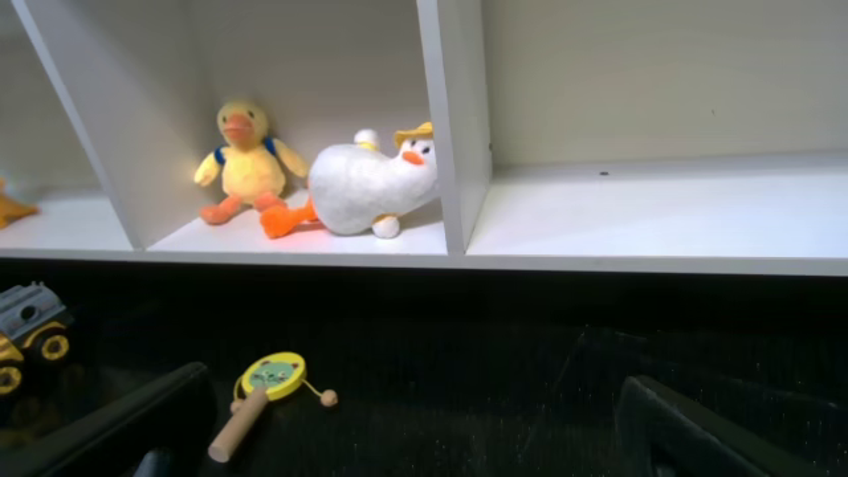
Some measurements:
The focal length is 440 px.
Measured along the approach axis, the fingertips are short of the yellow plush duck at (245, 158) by thirty-seven centimetres.
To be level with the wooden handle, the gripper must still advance eleven centimetres.
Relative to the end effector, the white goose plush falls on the left.
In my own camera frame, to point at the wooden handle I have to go down.
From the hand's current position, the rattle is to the left.
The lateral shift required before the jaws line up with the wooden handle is thirteen centimetres to the left.
